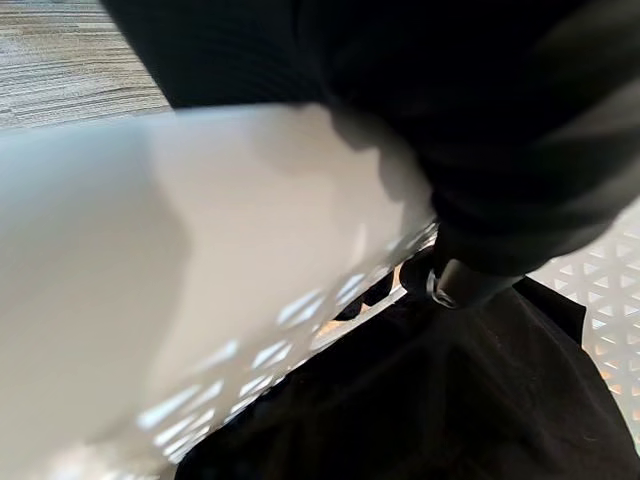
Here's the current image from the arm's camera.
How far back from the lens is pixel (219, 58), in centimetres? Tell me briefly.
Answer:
The distance between the lens and pixel (219, 58) is 6.0 centimetres.
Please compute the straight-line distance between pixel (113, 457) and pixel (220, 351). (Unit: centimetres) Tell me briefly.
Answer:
Measured in 3D, the distance from pixel (113, 457) to pixel (220, 351) is 5.3 centimetres.
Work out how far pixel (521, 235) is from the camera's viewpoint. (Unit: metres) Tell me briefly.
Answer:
From the lens, pixel (521, 235) is about 0.066 metres away.
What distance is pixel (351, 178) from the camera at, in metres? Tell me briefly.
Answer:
Pixel (351, 178) is at a depth of 0.065 metres.
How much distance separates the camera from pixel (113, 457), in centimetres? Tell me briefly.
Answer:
Pixel (113, 457) is at a depth of 8.5 centimetres.
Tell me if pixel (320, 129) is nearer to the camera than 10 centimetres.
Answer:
Yes
